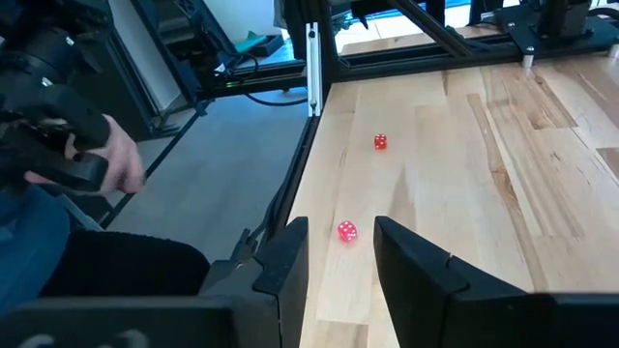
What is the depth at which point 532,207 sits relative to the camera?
0.29 metres

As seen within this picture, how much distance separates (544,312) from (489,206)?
0.30m

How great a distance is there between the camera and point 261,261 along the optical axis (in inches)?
2.81

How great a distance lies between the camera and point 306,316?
0.845ft

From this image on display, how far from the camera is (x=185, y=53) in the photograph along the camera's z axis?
57.4 cm

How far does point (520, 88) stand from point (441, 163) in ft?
0.64

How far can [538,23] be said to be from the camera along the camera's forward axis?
492 millimetres

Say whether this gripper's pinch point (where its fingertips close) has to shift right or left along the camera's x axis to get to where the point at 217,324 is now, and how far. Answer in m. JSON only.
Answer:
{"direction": "left", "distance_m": 0.022}

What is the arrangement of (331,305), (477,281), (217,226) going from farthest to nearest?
(217,226) → (331,305) → (477,281)

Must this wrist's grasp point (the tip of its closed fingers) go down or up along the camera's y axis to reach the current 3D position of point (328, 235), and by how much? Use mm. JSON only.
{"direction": "down", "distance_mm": 44}

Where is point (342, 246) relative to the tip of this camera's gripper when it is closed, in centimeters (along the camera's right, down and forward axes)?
(1.5, 5.2, 19.3)

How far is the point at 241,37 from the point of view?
10.518 ft

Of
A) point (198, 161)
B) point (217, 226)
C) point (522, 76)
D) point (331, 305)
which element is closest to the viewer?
point (331, 305)

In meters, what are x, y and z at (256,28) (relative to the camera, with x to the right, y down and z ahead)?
(-0.605, -1.477, 3.171)

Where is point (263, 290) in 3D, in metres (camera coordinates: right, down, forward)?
(-0.010, 0.022, 0.059)

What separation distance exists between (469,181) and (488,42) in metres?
0.33

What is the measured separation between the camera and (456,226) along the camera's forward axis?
0.950 ft

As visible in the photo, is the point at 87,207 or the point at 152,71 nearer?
the point at 87,207

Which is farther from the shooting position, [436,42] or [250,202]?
[250,202]

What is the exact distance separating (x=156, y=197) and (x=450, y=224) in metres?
1.85

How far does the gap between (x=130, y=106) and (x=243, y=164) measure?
112.7 centimetres

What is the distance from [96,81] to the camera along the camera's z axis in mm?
2182

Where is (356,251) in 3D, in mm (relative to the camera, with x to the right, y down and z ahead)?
(38, 73, 294)

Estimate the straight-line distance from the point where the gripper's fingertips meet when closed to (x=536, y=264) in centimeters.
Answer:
22.2

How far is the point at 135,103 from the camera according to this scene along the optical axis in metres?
2.28

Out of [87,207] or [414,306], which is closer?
[414,306]

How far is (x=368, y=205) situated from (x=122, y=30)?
101.05 inches
